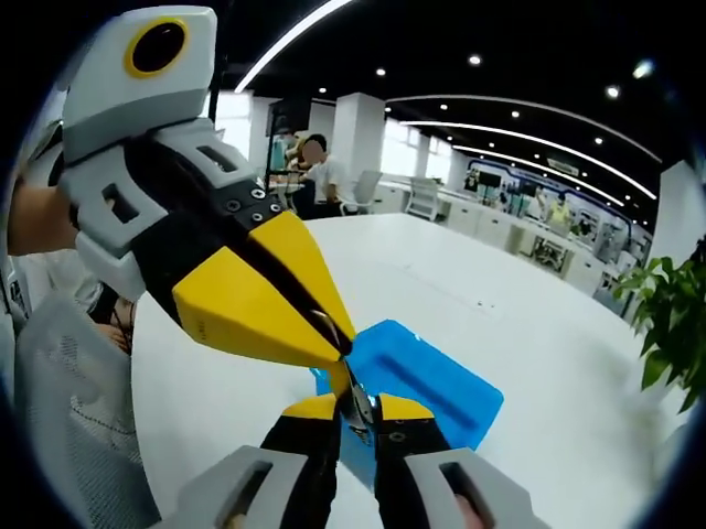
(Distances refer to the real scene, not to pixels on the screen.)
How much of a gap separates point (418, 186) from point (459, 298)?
2.678 metres

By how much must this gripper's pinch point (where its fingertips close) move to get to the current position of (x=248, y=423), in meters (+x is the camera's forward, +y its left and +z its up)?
(0.057, 0.113, -0.083)

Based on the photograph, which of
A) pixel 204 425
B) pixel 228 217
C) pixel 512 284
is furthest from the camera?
pixel 512 284

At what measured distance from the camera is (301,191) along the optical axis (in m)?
2.280

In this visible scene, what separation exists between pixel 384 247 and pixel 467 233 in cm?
219.5

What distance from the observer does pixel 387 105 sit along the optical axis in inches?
145.51

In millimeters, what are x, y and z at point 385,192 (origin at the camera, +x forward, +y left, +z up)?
(3069, -398, 1213)

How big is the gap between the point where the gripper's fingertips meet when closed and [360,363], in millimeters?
152

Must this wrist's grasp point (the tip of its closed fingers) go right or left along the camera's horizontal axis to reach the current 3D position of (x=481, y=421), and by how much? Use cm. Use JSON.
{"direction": "right", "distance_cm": 11.9}

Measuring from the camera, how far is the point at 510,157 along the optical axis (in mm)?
4266

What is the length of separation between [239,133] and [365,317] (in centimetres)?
417.0

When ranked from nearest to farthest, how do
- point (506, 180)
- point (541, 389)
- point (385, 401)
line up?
point (385, 401), point (541, 389), point (506, 180)

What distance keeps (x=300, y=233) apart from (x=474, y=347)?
0.345 m

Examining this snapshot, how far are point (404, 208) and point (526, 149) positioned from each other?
12.744ft

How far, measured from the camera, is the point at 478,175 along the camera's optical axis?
4262mm

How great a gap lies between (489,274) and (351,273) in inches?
15.83

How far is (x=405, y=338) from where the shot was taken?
0.267 m

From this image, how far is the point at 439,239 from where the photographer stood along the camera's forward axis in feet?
2.725

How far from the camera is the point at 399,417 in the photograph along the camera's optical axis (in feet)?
0.253

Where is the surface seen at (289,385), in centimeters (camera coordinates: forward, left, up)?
(23.8, 7.6, -12.0)

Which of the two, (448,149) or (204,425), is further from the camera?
(448,149)

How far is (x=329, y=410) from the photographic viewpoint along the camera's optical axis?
8.3 centimetres

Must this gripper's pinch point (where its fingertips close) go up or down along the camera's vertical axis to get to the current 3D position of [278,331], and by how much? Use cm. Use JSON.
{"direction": "up", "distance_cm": 4.9}

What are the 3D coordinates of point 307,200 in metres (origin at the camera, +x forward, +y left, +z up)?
(2.343, 0.528, 0.846)

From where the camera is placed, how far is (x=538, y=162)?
3.818 metres

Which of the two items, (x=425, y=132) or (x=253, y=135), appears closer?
(x=253, y=135)
